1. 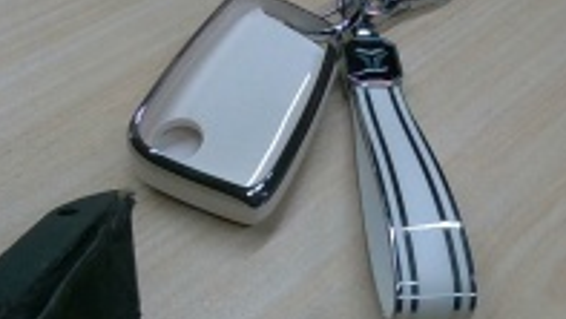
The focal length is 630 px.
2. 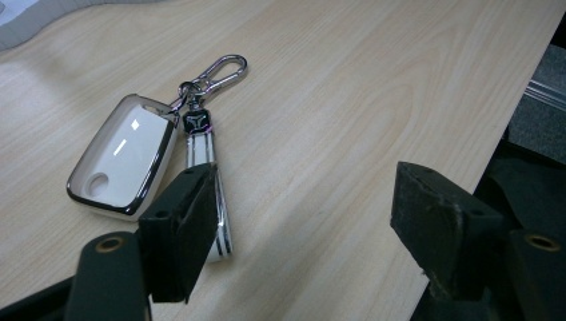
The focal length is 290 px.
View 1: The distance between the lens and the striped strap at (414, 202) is 139 millimeters.
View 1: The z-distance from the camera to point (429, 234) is 131 millimeters.
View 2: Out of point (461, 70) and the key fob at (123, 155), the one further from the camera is point (461, 70).
